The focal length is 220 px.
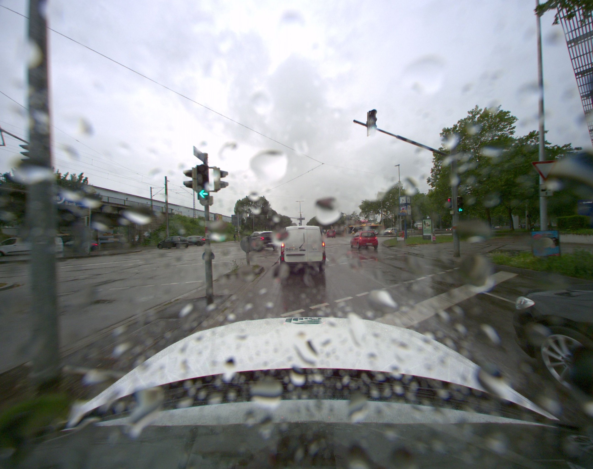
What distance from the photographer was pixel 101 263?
13.4 metres

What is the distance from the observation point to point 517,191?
1031 inches

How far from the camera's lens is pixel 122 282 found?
25.1ft

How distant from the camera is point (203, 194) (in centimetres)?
528

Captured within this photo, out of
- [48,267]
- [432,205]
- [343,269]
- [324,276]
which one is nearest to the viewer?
[48,267]

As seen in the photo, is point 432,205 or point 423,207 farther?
point 423,207

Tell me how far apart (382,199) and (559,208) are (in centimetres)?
4465

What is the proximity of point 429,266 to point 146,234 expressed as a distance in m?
43.8

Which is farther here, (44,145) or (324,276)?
(324,276)

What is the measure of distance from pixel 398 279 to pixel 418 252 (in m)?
8.76

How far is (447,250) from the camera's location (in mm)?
14264

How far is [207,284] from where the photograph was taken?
5.38 metres

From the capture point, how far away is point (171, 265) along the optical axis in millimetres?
11234

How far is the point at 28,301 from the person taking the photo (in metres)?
2.02

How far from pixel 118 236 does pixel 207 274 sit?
39896mm

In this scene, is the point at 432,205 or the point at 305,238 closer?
the point at 305,238

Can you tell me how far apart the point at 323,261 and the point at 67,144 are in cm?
682

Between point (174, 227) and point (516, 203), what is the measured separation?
6499cm

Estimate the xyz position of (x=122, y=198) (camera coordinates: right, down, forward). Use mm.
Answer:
(-53656, -10322, 66806)

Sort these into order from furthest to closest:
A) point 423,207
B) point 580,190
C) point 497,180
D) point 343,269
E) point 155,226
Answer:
1. point 423,207
2. point 580,190
3. point 155,226
4. point 497,180
5. point 343,269

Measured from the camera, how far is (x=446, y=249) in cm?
1473

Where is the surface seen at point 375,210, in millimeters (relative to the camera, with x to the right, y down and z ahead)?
(24524, -7359, 72636)

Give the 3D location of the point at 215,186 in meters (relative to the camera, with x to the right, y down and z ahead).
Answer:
(-2.11, -1.14, 5.53)
